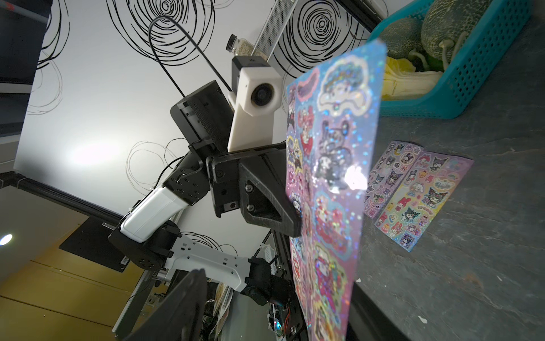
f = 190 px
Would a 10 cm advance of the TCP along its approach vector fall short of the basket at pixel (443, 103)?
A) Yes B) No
A
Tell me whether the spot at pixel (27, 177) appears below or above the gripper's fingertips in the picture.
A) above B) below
A
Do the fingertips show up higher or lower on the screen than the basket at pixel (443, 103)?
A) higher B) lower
B
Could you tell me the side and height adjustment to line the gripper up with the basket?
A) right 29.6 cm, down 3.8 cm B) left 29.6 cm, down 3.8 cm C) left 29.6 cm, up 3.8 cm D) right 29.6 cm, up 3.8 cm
D
